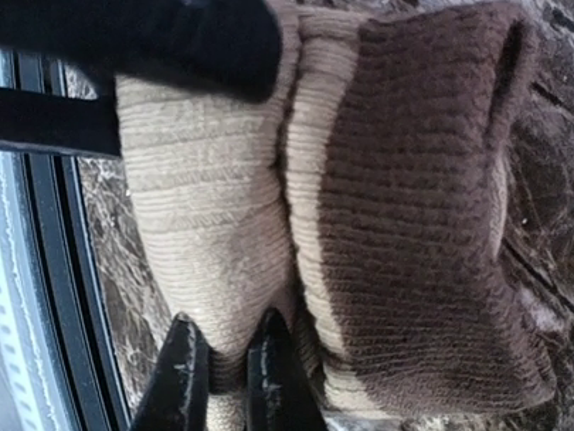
From the viewpoint of this photo, point column 196, row 128 is 70 mm away.
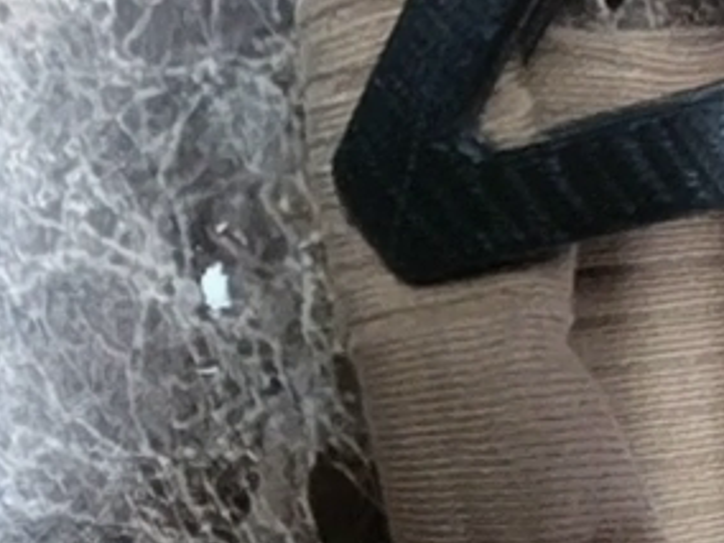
From the viewpoint of this photo, point column 274, row 477 is 102 mm away.
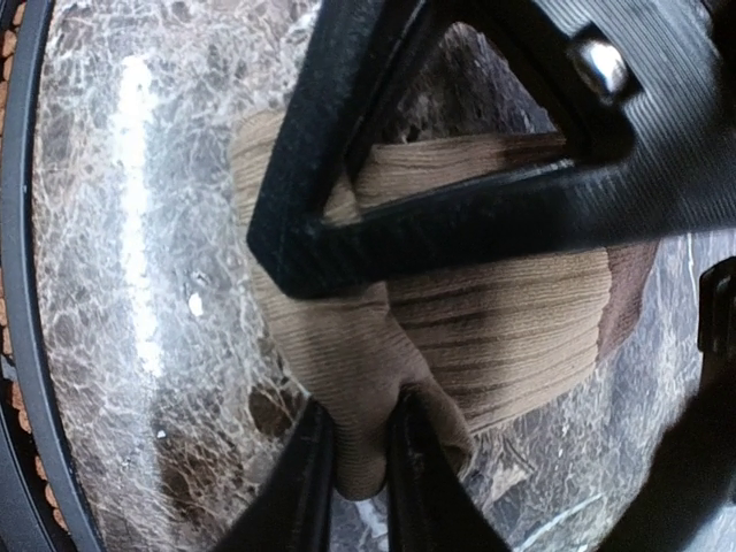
From the viewpoint of this photo, point column 558, row 346 is 102 mm away.
